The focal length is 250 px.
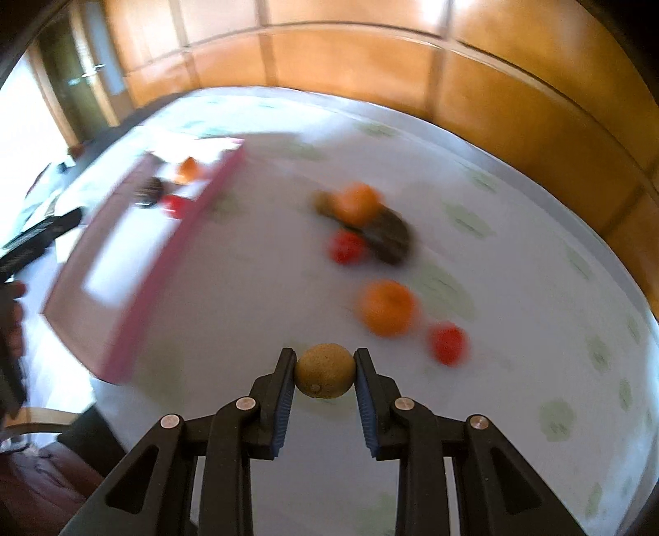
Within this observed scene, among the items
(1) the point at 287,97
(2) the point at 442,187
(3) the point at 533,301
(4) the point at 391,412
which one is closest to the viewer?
(4) the point at 391,412

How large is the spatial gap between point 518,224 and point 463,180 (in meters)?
0.088

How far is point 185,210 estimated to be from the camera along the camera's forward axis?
199mm

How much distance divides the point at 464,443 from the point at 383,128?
384 millimetres

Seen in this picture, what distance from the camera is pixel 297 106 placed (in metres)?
0.356

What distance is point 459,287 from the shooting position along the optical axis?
199mm

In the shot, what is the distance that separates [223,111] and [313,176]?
0.306 meters

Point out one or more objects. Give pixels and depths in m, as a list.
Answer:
- dark fruit (389, 237): 0.186 m
- tray (165, 248): 0.182 m
- small brown-green round fruit (325, 371): 0.104 m

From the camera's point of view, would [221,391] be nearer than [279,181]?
Yes

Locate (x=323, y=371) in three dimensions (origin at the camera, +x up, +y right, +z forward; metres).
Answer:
(-0.036, -0.001, 0.104)

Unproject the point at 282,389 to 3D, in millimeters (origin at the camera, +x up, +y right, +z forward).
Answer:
(-37, -15, 87)

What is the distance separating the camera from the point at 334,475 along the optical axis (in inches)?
5.33

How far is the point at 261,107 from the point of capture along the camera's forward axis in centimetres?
36.5

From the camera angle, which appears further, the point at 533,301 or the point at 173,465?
the point at 533,301

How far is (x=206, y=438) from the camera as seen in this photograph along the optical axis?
0.212 ft

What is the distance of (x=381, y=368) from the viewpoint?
6.70 inches

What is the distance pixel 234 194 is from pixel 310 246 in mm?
113

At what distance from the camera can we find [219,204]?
245 millimetres
